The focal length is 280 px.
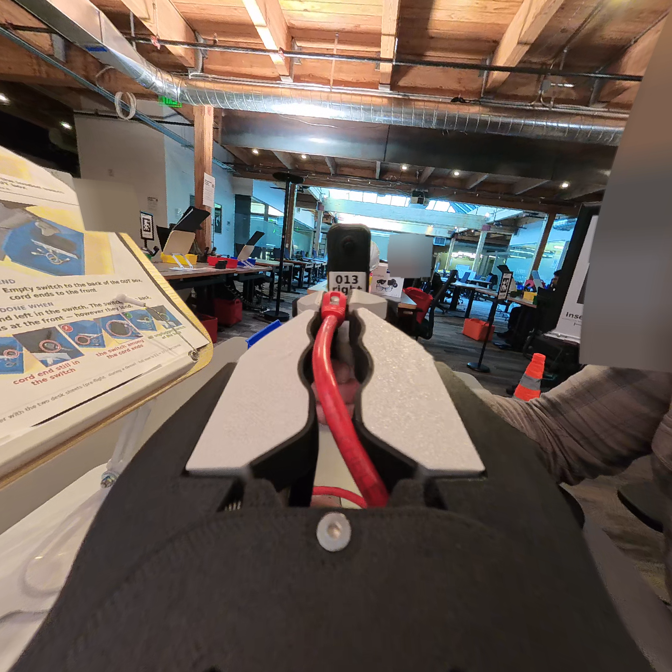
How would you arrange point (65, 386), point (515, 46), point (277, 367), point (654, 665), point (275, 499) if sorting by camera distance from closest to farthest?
1. point (275, 499)
2. point (277, 367)
3. point (65, 386)
4. point (654, 665)
5. point (515, 46)

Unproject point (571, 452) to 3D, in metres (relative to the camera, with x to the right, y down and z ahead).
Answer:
(0.294, 0.145, 0.352)

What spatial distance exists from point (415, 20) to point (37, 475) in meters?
4.430

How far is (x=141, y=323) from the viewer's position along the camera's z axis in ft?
0.942

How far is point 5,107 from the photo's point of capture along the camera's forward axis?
16.399 feet

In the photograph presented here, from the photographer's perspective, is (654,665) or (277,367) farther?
(654,665)

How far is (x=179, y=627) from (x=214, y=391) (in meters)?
0.052

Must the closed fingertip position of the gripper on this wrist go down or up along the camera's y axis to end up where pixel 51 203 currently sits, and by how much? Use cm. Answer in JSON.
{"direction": "up", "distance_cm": 12.3}

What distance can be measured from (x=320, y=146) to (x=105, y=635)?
16.006 feet

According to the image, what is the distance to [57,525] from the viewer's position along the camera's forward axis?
0.282 metres

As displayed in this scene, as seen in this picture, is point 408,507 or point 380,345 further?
point 380,345

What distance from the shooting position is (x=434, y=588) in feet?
0.140

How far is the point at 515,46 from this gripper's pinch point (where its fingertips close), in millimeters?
4034

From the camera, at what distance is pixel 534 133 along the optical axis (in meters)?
3.268

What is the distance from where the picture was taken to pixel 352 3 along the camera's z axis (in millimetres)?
2834

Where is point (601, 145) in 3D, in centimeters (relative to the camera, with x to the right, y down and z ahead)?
(341.1, -244.9, 362.3)

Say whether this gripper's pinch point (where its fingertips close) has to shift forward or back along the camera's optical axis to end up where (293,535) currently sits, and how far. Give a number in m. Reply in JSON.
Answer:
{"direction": "back", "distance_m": 0.094}

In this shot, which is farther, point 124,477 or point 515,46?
point 515,46

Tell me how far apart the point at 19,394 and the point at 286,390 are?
208 millimetres

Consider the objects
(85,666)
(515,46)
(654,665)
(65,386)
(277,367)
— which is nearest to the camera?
(85,666)

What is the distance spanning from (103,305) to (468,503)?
330mm

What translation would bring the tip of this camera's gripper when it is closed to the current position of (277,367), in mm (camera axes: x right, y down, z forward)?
(-19, 21, -52)

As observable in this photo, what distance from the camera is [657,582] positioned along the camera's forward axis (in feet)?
3.547

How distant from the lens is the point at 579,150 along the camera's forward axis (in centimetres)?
364.9

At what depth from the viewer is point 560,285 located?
68.4cm

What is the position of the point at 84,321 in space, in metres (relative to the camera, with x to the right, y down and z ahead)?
(-0.215, -0.012, 0.242)

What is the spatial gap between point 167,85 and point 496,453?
497.8 centimetres
